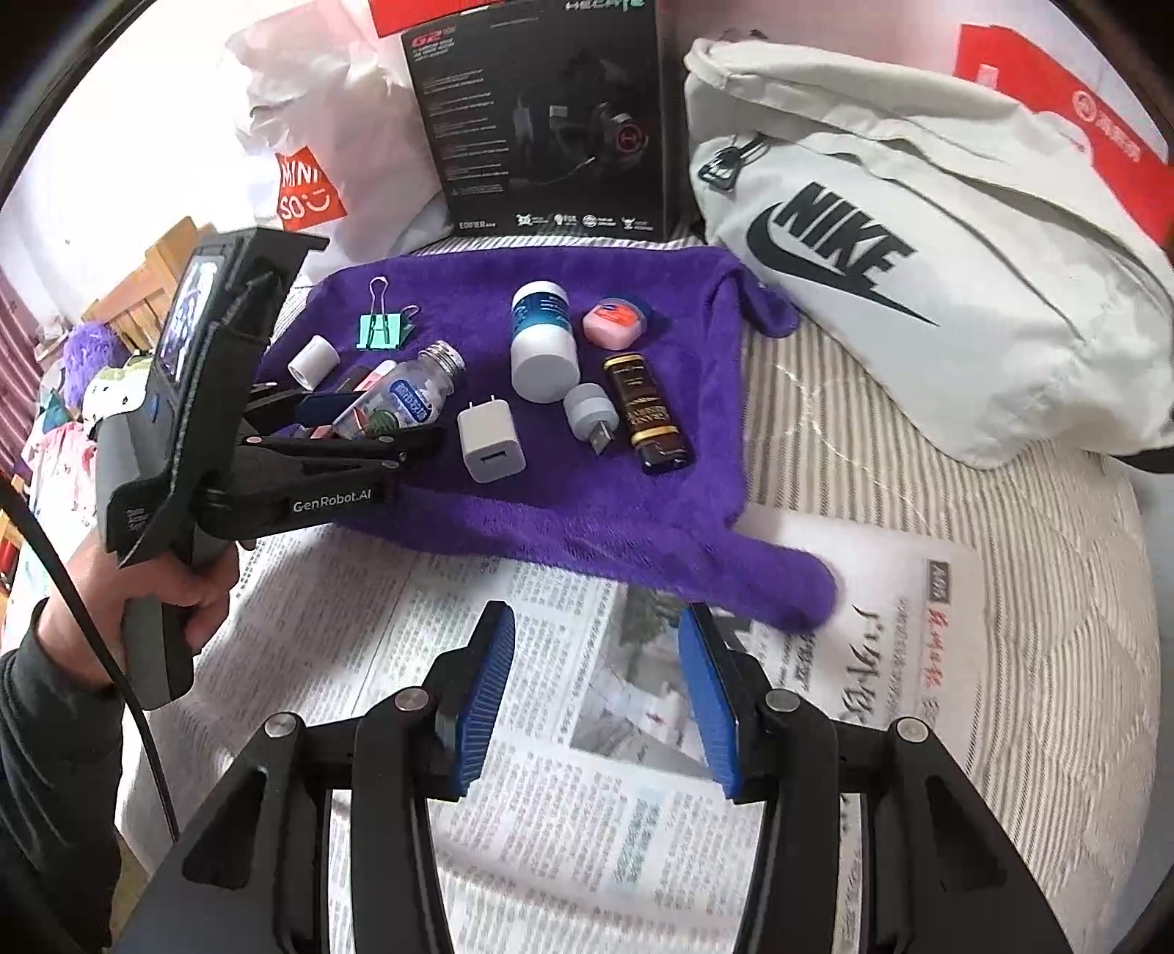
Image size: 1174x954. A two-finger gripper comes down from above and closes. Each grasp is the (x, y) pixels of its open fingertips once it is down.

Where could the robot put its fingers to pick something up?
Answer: [[553, 444], [633, 408]]

